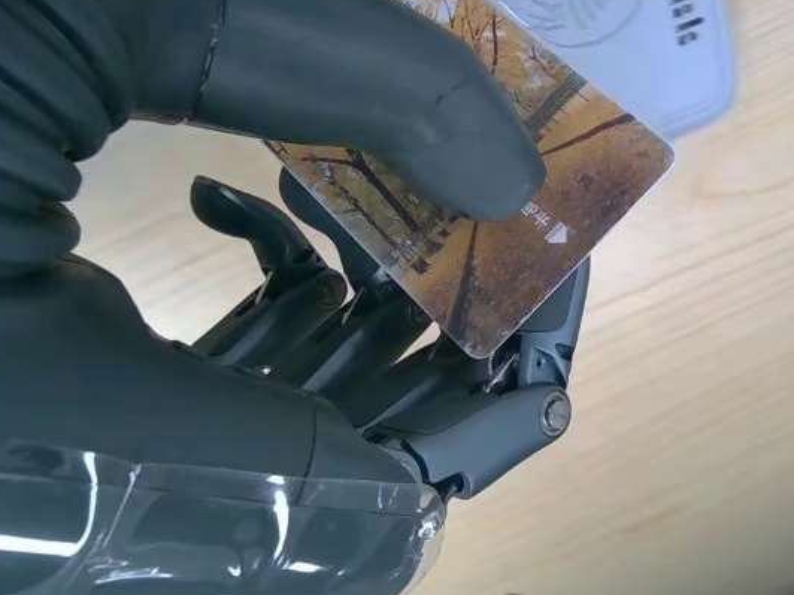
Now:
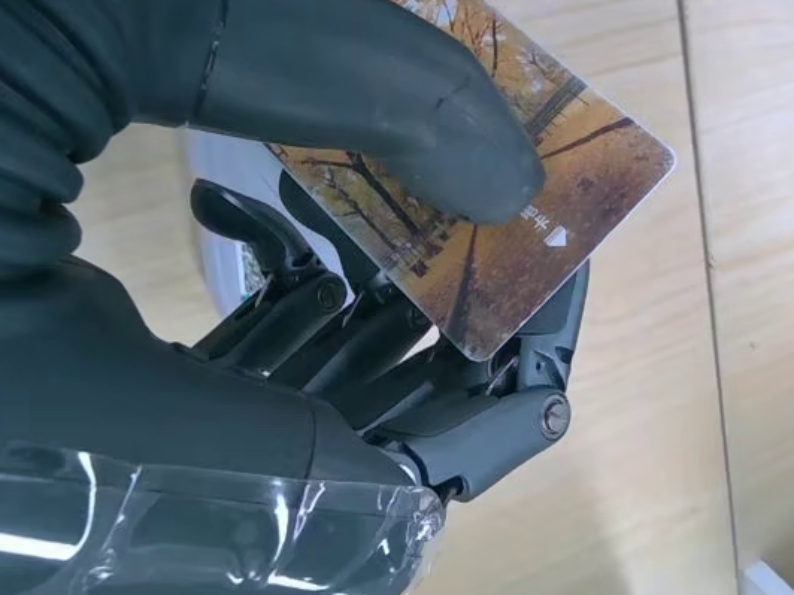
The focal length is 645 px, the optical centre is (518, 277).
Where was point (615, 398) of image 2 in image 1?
out of view
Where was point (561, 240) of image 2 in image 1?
moved
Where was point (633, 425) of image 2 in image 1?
out of view
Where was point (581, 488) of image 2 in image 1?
out of view
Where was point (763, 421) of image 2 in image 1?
out of view
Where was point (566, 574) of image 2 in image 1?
out of view
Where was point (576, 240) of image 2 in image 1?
moved
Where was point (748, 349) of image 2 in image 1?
out of view
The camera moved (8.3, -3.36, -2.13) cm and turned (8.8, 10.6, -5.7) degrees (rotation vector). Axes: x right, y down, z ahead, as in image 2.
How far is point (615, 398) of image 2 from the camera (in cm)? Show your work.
Same point in image 1: out of view, so can't triangulate
Depth by eye ≈ 32.7 cm
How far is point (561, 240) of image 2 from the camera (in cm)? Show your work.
Same point in image 1: it moved, so can't triangulate
Depth by eye ≈ 12.6 cm
